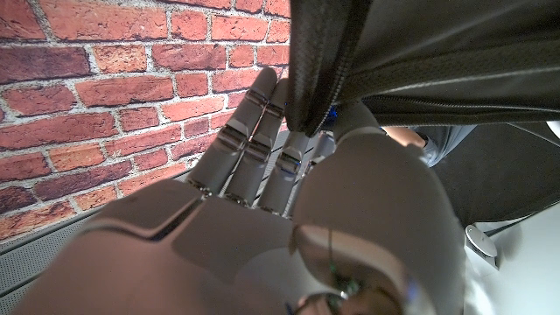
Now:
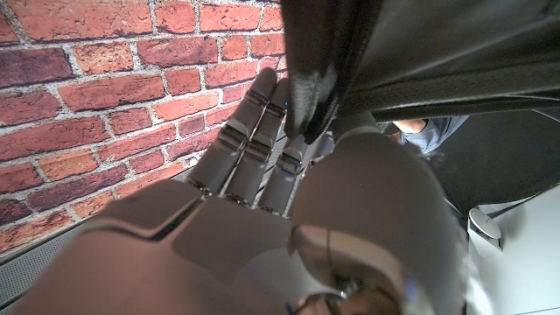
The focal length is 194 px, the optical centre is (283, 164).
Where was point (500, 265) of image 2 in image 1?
[496, 284]
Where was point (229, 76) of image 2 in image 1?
[235, 83]
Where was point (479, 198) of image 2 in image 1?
[476, 215]
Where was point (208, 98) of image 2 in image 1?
[214, 102]
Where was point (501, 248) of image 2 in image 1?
[498, 266]
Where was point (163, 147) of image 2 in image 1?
[167, 146]
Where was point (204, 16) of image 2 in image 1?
[215, 25]
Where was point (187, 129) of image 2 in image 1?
[192, 131]
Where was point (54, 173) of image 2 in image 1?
[62, 164]
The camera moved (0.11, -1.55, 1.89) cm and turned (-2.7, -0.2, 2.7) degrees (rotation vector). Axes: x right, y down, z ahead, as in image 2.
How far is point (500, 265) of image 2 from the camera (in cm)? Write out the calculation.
Match in image 1: (496, 284)
Lens distortion: small, but non-square pixels can throw off triangulation
Estimated depth ≈ 148.7 cm
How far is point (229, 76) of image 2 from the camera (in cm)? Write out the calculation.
Match in image 1: (235, 83)
Lens distortion: small, but non-square pixels can throw off triangulation
Estimated depth ≈ 60.2 cm
